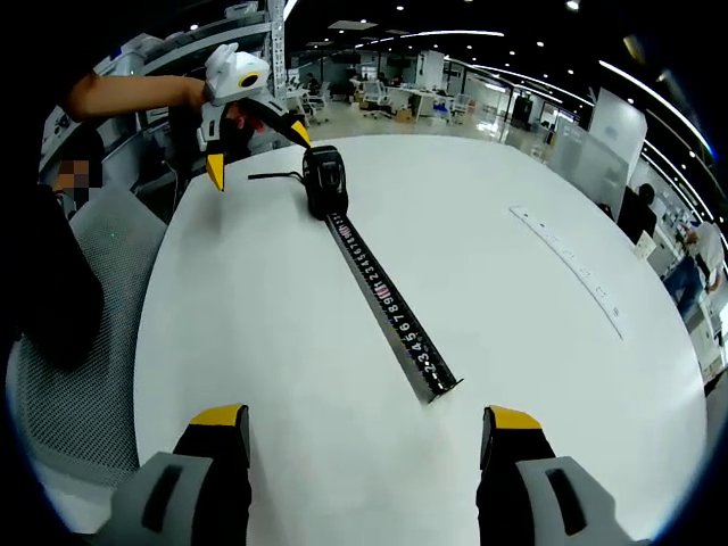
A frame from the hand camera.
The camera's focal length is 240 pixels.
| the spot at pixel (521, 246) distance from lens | 28.4 centimeters. |
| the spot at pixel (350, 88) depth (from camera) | 389.2 centimeters. |
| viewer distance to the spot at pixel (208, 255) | 25.5 centimeters. |
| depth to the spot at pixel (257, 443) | 13.6 centimeters. |
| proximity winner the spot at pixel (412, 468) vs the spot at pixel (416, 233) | The spot at pixel (412, 468). |
